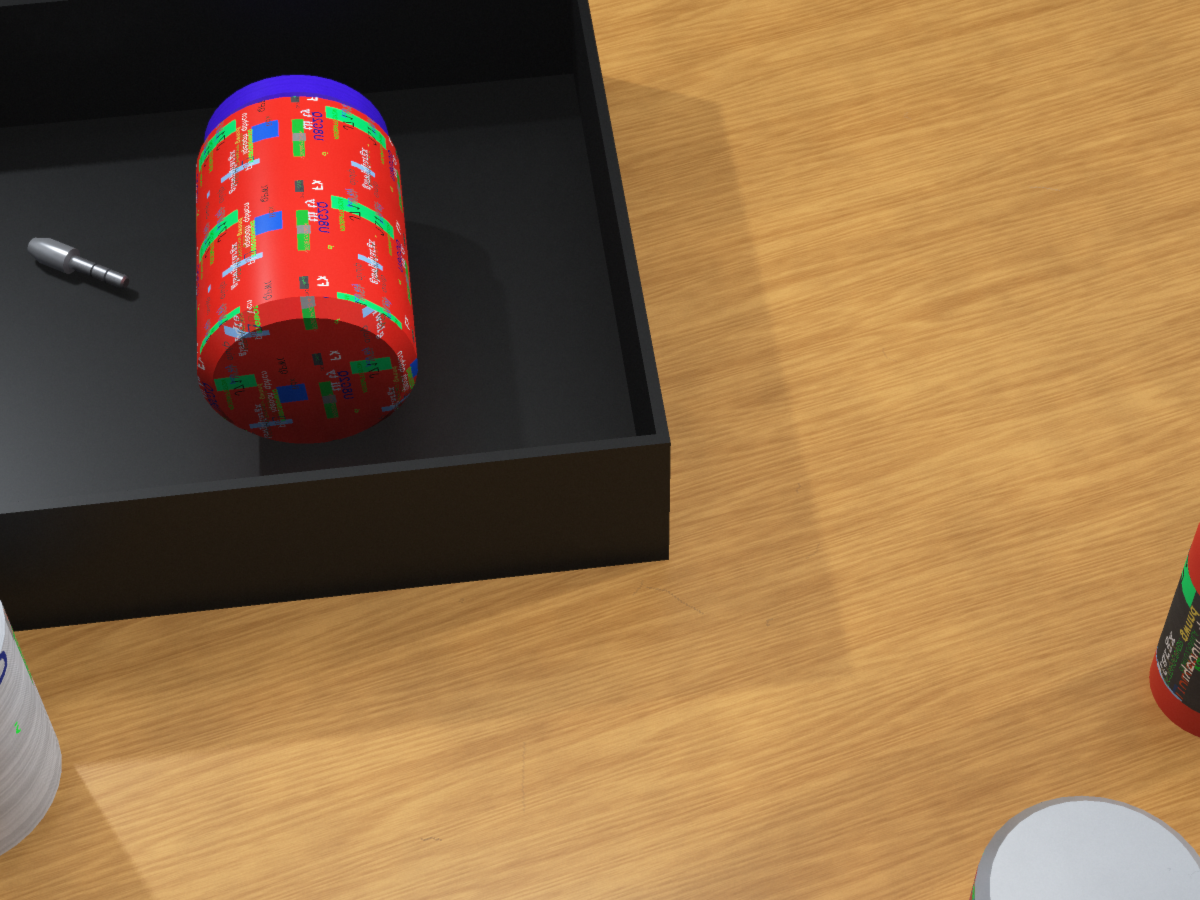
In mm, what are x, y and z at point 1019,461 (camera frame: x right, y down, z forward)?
(175, 5, 886)

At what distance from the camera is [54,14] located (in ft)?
3.196

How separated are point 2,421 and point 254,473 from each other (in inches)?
4.52

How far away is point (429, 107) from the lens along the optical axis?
1.026 m

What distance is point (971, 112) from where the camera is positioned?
1.022 m

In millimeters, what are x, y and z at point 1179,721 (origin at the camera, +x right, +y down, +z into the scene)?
(219, 103, 802)

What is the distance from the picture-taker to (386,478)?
2.608 feet

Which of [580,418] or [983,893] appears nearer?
[983,893]

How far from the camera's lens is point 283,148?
880 millimetres

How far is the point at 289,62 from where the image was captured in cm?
101.2

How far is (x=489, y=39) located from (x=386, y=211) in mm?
167

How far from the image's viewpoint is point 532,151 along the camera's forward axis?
1.005m

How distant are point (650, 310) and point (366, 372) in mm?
149

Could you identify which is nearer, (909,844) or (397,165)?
(909,844)

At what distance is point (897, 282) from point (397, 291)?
0.769 feet

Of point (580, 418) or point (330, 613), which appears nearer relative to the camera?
point (330, 613)

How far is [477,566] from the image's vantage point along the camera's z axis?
84.5 centimetres
